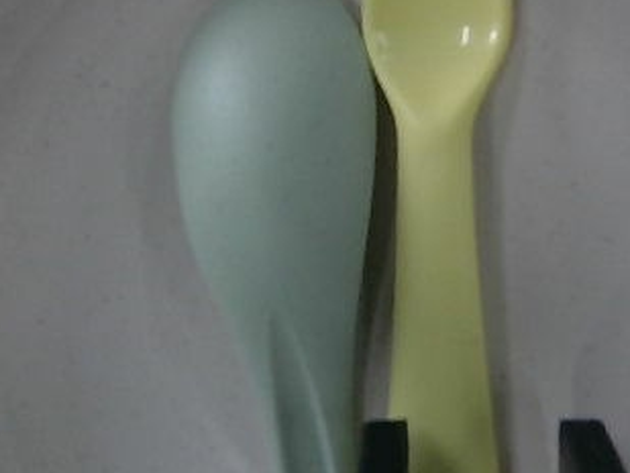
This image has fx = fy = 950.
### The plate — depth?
Not in frame.

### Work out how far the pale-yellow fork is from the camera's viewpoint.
6.3 inches.

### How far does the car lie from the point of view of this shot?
Not in the image.

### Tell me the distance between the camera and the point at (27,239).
7.2 inches.

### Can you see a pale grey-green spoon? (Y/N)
Y.

